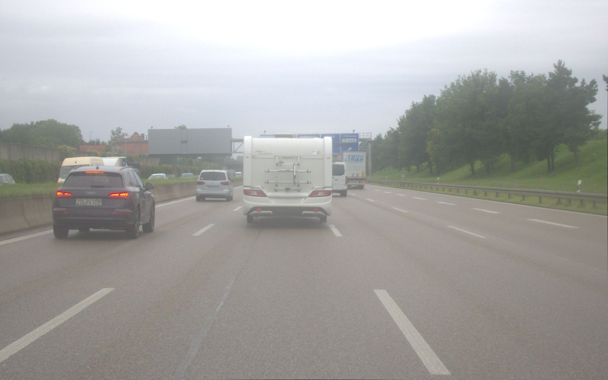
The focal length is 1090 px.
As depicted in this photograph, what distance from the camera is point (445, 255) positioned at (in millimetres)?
20497

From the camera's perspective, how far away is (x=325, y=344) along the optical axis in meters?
9.79

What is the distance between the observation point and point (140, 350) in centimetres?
938

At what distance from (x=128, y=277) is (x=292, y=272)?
2.56m

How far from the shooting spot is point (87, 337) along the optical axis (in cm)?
999

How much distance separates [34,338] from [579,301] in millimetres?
6787

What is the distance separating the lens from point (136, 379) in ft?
26.4

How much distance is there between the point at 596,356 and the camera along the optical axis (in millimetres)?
9266

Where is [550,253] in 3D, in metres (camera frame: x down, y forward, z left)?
(1.31, 21.36, -4.89)

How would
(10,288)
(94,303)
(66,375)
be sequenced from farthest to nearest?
1. (10,288)
2. (94,303)
3. (66,375)

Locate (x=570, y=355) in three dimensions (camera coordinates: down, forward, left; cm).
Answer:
(145, 934, -231)

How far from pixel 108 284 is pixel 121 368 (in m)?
6.26

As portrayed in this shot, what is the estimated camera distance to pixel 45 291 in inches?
540

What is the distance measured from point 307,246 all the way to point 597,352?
13.6m

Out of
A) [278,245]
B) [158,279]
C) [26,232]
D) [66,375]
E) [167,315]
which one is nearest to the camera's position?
[66,375]

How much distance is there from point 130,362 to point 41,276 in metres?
7.36

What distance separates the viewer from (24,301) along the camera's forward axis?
1262 centimetres

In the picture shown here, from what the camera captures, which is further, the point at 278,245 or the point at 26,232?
the point at 26,232

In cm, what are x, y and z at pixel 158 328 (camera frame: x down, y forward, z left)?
(138, 1057, 140)

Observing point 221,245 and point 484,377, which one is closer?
point 484,377

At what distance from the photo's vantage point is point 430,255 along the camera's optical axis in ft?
67.1

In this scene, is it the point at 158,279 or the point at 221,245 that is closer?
the point at 158,279

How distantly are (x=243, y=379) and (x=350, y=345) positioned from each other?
5.89 feet
